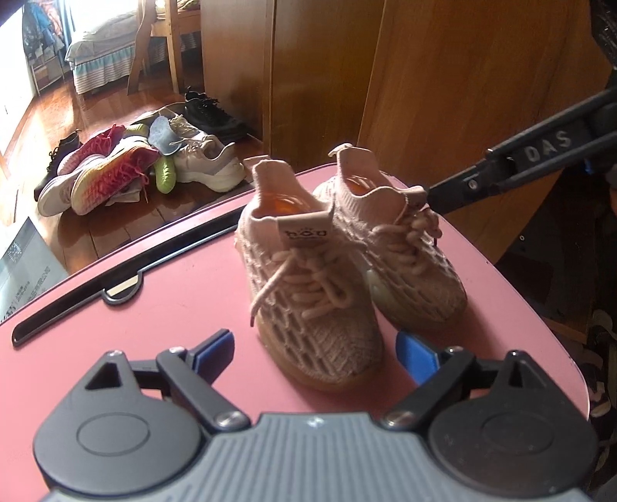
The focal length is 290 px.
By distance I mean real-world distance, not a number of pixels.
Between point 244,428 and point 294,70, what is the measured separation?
1.748 feet

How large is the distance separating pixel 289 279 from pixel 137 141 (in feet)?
2.437

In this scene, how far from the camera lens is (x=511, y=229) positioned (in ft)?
0.861

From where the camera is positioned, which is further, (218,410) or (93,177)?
(93,177)

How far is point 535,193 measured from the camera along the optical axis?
0.219 m

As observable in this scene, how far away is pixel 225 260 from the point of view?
224 millimetres

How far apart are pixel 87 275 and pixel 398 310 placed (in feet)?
0.869

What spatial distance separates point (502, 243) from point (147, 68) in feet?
6.500

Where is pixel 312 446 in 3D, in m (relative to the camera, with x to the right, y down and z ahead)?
(-0.001, 0.038, 0.052)

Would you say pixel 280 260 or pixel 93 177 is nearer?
pixel 280 260

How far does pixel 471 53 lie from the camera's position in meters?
0.188

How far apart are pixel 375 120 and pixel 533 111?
0.649 ft

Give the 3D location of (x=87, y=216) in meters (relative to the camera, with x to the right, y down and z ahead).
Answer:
(-0.617, -0.136, 0.587)

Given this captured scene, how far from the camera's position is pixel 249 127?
806 millimetres

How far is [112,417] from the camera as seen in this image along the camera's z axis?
0.051m

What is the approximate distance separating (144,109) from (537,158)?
58.70 inches

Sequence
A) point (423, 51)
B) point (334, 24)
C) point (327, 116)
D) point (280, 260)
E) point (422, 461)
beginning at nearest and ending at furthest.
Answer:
point (422, 461)
point (280, 260)
point (423, 51)
point (334, 24)
point (327, 116)

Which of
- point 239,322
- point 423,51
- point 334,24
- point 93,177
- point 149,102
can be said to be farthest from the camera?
point 149,102

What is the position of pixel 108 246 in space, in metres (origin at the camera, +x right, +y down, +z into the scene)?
(-0.476, -0.045, 0.535)

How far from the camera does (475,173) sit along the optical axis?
0.391 ft

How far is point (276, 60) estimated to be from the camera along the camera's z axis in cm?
43.9

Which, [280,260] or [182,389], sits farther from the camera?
[280,260]

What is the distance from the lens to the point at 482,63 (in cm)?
18.7
